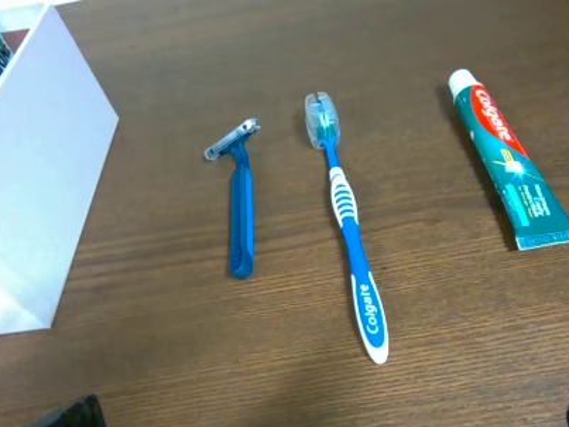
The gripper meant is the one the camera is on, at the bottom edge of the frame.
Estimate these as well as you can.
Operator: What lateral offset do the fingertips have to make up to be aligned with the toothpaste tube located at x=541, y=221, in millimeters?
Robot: Something like 115 millimeters right.
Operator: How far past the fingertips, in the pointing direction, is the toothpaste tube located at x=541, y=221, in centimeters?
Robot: Approx. 15.8 centimeters.
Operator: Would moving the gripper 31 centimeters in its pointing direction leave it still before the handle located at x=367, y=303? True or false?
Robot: False
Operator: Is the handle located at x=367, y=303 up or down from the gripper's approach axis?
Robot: It's down in the gripper's frame.
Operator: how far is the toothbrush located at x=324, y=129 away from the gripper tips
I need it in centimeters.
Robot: About 24.0 centimeters straight-line.
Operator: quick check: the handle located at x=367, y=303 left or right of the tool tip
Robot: Right, I think.
